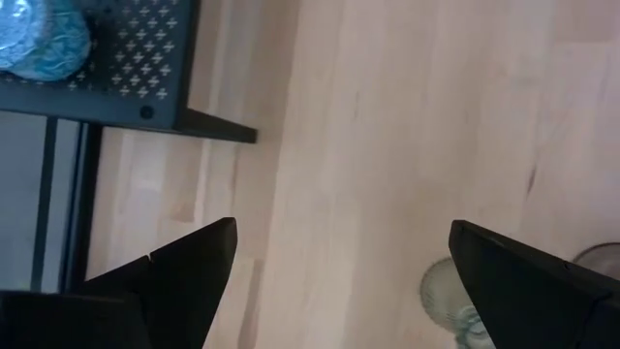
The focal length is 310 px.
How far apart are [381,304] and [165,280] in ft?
0.91

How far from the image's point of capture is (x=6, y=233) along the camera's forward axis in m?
0.41

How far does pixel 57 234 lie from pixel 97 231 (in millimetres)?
49

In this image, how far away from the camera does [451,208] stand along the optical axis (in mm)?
292

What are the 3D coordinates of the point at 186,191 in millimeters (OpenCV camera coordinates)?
(-146, 16, 362)

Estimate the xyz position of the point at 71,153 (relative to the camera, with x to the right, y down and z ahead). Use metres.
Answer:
(-0.303, -0.030, 0.390)

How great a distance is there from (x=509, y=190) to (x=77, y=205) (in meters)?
0.48

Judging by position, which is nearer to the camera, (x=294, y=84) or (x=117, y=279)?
(x=117, y=279)

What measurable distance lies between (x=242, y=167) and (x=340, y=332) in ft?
0.66

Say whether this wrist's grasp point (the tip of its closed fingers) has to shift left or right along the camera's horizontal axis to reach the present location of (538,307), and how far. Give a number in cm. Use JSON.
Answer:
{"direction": "right", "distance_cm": 4.1}

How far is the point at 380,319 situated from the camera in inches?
12.02

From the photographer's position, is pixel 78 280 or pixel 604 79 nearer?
pixel 604 79

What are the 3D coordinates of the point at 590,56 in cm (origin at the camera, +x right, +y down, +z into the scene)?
(24.0, -10.4, 26.8)

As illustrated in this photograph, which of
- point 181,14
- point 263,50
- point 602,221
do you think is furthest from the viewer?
point 263,50

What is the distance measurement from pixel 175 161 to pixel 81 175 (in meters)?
0.13

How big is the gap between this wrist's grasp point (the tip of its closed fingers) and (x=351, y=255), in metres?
0.21

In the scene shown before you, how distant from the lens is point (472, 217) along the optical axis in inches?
11.34

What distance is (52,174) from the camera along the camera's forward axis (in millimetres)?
394

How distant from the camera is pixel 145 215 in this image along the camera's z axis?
1.231 ft

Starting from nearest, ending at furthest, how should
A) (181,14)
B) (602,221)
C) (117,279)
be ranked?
(117,279), (181,14), (602,221)

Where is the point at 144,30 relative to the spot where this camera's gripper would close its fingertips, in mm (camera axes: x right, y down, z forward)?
(-127, -122, 107)

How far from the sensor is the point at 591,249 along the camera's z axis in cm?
26.3

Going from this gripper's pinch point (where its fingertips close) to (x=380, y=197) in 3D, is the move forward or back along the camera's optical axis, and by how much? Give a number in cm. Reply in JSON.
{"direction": "forward", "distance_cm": 19.9}

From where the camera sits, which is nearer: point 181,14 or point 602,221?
point 181,14

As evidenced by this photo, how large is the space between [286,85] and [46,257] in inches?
14.67

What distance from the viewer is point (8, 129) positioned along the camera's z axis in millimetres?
410

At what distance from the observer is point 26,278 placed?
0.40m
